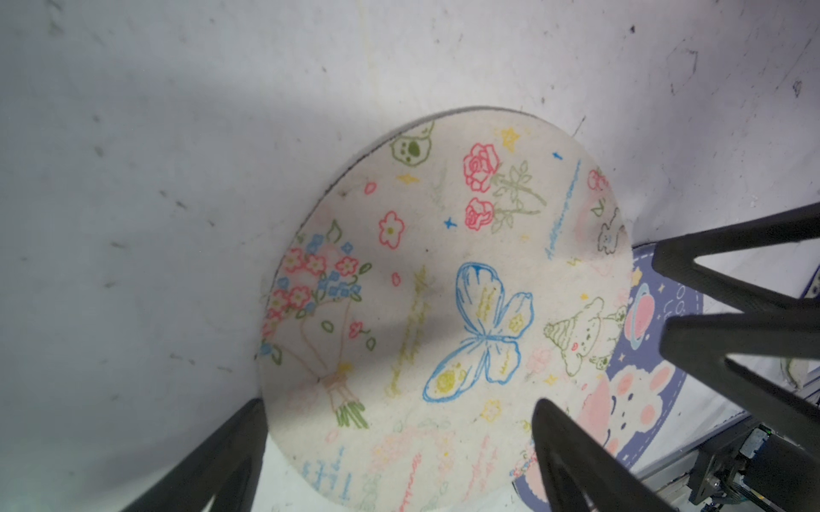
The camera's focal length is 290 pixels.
tool tip to the floral coaster located at (x=443, y=288): 4 centimetres.
